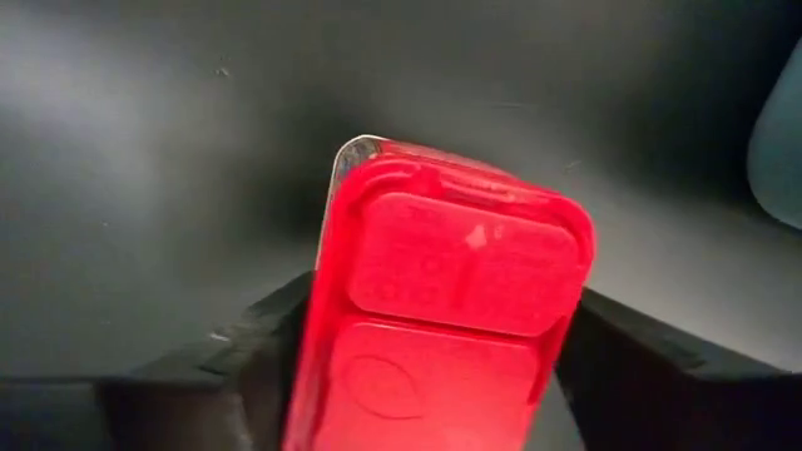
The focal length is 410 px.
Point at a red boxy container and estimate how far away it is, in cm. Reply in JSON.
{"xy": [455, 257], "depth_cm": 7.6}
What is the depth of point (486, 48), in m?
0.143
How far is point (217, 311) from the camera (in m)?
0.154
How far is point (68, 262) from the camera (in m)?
0.143
